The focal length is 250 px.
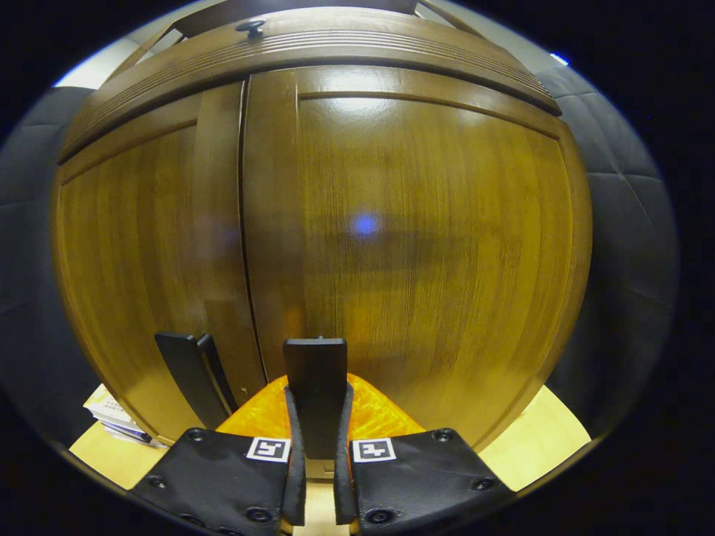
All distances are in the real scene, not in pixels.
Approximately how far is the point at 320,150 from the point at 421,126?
6.0 cm

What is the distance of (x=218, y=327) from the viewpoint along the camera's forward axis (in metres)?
0.12

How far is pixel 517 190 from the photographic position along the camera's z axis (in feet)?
0.40

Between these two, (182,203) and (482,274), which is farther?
(482,274)

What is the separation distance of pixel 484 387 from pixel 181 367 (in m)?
0.23

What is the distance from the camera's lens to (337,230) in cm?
12.0

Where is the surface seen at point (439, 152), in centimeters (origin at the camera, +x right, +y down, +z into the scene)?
(4.8, -7.2, 11.3)

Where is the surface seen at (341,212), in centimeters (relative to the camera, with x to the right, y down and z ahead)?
(-0.8, -3.2, 11.8)

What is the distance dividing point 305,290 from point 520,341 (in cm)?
17.1

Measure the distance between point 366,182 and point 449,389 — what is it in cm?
17.7

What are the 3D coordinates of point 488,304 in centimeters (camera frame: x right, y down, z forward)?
(8.8, 2.6, 13.9)

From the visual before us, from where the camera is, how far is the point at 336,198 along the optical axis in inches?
4.57

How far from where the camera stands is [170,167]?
0.10 m

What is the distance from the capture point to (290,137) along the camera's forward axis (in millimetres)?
102

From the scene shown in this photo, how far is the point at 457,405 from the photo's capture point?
165 mm

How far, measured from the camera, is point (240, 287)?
0.12 metres

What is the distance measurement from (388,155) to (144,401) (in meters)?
0.33

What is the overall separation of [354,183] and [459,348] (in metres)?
0.14

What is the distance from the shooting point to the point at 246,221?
4.35 inches
